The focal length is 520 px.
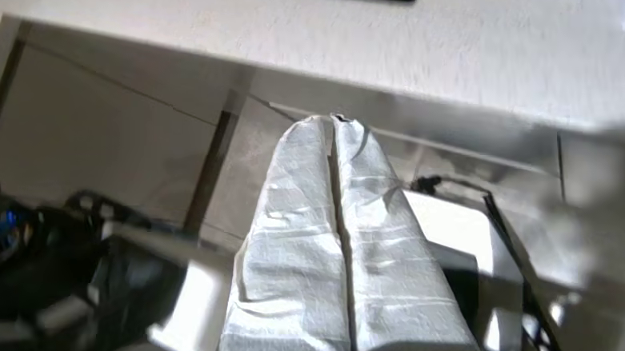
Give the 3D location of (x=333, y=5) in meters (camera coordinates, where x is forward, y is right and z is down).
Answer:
(0.618, 0.024, -0.204)

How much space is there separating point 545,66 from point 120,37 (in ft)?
2.04

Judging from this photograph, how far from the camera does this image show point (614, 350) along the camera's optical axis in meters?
1.07

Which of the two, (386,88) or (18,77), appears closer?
(386,88)

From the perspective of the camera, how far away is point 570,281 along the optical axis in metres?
1.12

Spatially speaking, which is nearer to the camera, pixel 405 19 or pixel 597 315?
pixel 405 19

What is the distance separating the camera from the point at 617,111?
46.4 cm

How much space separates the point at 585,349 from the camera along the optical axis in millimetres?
1095

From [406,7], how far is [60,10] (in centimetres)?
65.0

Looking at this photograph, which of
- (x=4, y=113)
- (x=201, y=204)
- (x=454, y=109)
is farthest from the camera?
(x=201, y=204)

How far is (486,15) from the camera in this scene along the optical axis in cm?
52.9

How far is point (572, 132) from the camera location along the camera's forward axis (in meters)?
0.48

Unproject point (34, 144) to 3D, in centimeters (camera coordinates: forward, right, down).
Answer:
(113.5, -63.6, -7.1)

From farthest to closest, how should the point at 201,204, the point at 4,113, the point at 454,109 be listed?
the point at 201,204
the point at 4,113
the point at 454,109

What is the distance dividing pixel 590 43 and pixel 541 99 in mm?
64

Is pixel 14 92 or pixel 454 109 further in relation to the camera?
pixel 14 92

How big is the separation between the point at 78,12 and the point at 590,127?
0.80m

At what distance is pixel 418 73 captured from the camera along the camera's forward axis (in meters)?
0.55

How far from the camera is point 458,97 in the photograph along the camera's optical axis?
0.53 metres

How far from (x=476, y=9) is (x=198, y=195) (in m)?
1.19

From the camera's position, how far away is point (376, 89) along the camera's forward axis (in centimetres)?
57.6

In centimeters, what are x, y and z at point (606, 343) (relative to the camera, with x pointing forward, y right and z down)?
(107.8, 58.9, 33.7)

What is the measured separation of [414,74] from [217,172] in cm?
112.9
